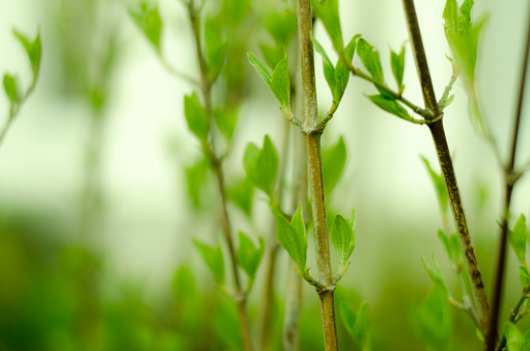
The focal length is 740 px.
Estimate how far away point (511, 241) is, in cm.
27.9
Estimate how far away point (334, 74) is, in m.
0.258
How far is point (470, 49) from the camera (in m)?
0.255
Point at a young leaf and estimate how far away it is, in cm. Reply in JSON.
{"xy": [343, 71], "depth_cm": 25.6}
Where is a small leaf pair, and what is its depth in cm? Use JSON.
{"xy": [294, 238], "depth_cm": 25.9}
